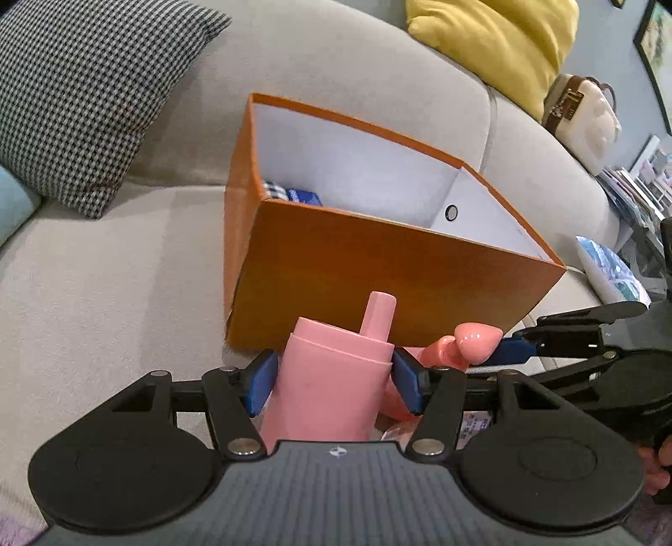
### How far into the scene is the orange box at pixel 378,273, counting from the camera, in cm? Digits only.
18.6

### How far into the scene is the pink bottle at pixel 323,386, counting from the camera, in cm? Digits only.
11.8

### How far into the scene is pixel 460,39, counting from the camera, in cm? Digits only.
36.7

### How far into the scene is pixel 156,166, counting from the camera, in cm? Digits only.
30.7

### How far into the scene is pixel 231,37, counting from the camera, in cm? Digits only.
26.7

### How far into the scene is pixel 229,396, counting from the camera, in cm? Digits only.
8.1

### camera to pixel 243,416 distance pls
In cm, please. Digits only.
7.2

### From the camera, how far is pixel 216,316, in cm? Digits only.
21.8

